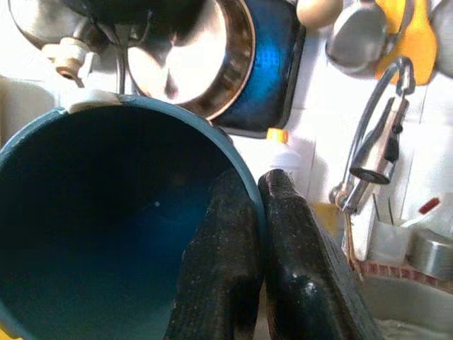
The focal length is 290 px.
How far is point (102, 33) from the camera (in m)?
0.511
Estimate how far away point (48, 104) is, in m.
0.645
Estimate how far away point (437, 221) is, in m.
0.513
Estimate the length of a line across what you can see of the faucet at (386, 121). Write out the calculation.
True size ~ 26.0 cm
Opposite edges: (349, 213), (411, 61)
Size in the image = sqrt((411 - 349)**2 + (213 - 61)**2) = 164 px
